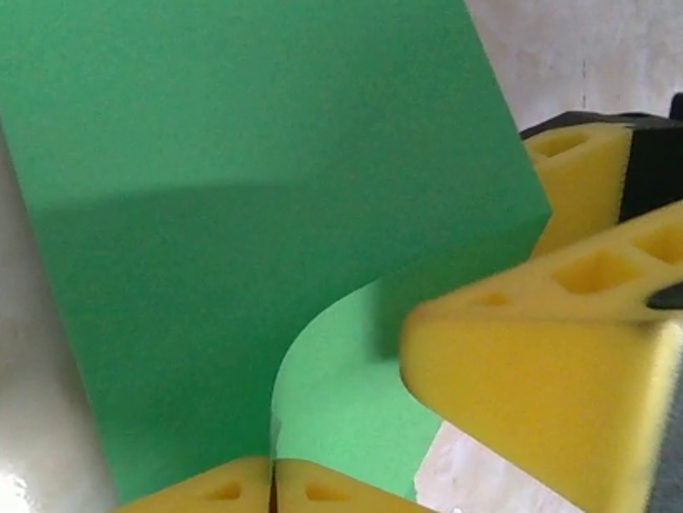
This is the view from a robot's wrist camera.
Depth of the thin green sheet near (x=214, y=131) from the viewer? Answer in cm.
approx. 11.1 cm
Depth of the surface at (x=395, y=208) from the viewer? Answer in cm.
approx. 11.7 cm
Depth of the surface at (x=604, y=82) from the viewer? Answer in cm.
approx. 30.0 cm
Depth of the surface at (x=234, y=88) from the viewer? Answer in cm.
approx. 11.2 cm
